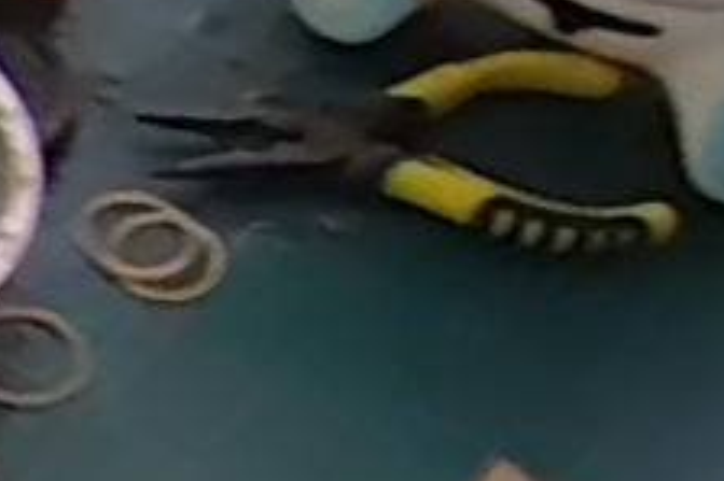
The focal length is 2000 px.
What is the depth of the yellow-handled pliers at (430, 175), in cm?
56.7
